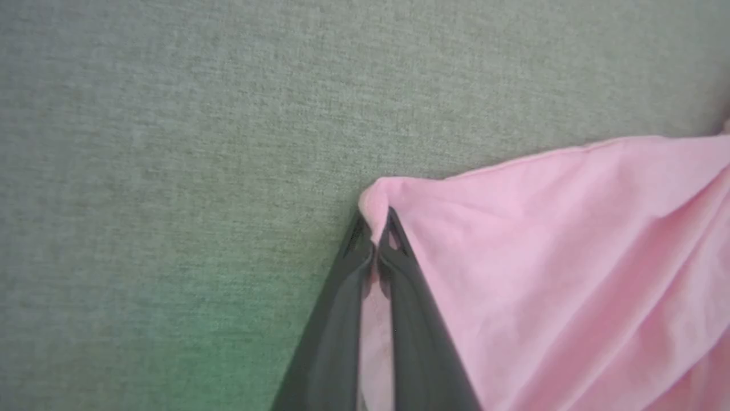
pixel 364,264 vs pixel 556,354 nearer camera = pixel 364,264
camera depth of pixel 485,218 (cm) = 11.1
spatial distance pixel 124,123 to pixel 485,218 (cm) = 12.9
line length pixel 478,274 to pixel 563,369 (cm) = 6.2
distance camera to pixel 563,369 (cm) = 11.8
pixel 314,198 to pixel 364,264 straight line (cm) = 3.1
